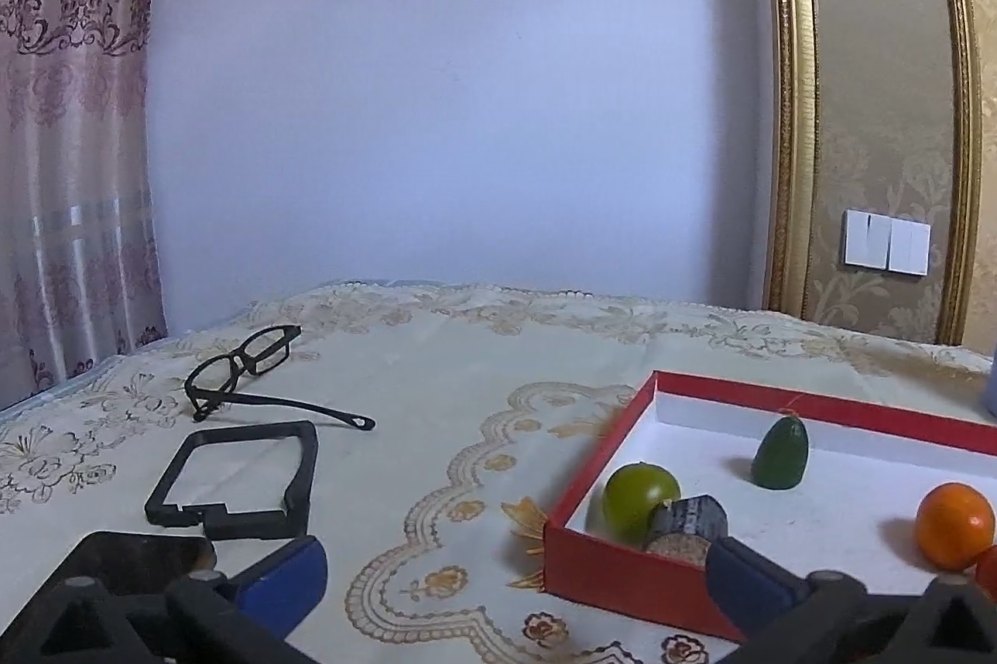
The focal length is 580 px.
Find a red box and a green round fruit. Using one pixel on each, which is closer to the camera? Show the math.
Red box: at (875, 457), depth ≈ 31.0 cm
Green round fruit: at (635, 489), depth ≈ 24.4 cm
Compare the depths: 24.4 < 31.0
Answer: green round fruit
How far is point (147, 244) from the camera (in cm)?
104.5
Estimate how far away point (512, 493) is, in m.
0.291
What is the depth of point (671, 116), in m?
0.867
